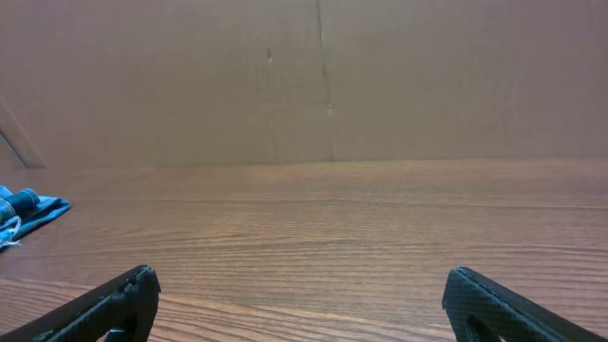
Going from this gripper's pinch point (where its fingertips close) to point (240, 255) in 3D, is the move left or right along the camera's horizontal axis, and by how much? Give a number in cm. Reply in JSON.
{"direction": "left", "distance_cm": 8.0}

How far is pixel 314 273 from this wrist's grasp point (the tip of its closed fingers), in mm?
282

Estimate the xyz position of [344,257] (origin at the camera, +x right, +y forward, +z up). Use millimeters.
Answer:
(53, 378, -108)

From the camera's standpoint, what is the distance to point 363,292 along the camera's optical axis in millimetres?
327

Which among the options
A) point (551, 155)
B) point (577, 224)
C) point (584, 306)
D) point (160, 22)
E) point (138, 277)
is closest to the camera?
point (138, 277)

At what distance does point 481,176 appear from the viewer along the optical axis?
1.674ft

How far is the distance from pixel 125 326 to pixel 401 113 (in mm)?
561

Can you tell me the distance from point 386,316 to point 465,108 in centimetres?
40.5

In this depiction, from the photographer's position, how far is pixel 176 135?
0.705m

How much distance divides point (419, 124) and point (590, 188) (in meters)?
0.261

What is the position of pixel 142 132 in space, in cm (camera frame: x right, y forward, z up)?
(-37.7, 72.6, 8.8)

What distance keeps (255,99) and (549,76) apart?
50.8cm

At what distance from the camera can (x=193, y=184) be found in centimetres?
63.5

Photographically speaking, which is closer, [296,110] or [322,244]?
[322,244]

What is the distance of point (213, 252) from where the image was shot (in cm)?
42.2

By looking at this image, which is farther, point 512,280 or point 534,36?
point 534,36

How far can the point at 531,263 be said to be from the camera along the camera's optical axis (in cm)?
33.0

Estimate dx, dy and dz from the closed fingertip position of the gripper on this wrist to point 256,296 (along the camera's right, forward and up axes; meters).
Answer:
(-0.049, 0.246, -0.106)

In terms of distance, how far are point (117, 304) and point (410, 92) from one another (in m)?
0.558

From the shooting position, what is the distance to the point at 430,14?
1.599 ft

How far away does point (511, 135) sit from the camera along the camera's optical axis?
0.541 meters

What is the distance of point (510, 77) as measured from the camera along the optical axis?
0.501 meters

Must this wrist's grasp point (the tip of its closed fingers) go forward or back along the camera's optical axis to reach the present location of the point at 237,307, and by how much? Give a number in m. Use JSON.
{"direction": "forward", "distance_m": 0.236}

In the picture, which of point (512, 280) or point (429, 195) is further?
point (429, 195)

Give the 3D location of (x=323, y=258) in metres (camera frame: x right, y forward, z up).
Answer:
(0.028, 0.383, -0.111)

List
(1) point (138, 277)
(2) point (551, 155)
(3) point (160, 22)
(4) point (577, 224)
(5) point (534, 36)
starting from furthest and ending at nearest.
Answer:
(3) point (160, 22)
(2) point (551, 155)
(5) point (534, 36)
(4) point (577, 224)
(1) point (138, 277)

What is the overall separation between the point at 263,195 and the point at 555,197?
0.444 metres
